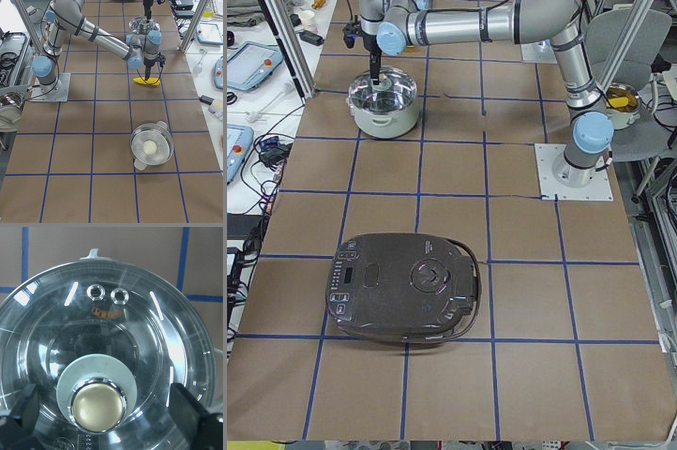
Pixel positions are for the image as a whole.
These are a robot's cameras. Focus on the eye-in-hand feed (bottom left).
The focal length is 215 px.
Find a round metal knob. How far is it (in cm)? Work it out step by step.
Location: (97, 406)
Edges: (77, 390), (117, 423)
Size in pixels = √((117 - 77)² + (423 - 390)²) = 52 px
Real size ≈ 3.0 cm
Distance = focal length × real size / size in pixels = 215 × 3.0 / 52 = 12.4 cm
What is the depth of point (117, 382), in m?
0.136
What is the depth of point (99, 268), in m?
0.189
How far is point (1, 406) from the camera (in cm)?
20.3
